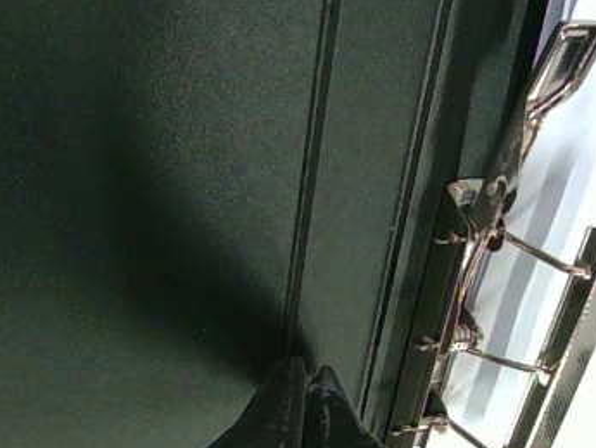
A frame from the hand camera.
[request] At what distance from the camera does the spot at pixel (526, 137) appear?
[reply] Roughly 5.1 in.
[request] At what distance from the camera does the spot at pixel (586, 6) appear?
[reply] Roughly 4.9 in.
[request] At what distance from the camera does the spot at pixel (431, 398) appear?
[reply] Roughly 6.3 in.
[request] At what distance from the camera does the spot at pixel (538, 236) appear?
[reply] Roughly 5.9 in.
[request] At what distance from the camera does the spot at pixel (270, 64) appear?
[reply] Roughly 4.4 in.
